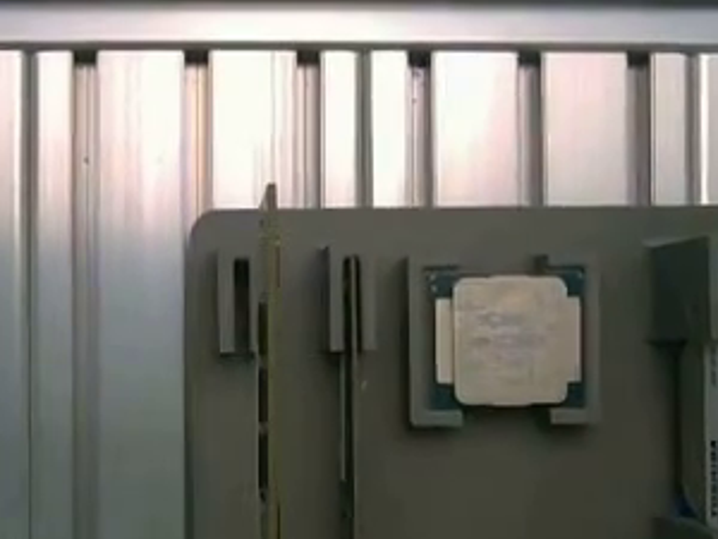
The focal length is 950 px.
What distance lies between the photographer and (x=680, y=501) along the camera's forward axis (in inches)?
13.34

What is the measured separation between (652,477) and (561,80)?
14.4 cm

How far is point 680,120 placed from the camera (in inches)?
14.31

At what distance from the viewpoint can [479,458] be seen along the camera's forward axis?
0.333 metres

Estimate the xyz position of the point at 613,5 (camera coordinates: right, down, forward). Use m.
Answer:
(0.090, -0.095, 0.365)

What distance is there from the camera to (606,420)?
341 mm

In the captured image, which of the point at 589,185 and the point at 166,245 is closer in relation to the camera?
the point at 166,245

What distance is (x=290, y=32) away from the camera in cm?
34.5

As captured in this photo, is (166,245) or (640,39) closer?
(166,245)

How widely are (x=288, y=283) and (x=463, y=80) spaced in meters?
0.097

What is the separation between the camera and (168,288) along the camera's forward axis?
1.076ft

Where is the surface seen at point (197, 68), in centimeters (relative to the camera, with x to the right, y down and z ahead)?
(-5.9, -7.3, 34.4)

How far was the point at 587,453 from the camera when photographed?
33.9cm

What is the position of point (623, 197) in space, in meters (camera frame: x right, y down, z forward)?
(0.093, -0.025, 0.357)

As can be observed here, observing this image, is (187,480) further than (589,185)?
No

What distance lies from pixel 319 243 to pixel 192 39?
87mm

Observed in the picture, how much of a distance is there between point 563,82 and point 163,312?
16.5cm

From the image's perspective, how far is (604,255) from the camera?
34.7 centimetres

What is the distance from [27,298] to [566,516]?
204 millimetres

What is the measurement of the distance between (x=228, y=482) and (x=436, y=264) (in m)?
0.103

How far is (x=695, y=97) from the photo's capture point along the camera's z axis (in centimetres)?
36.8
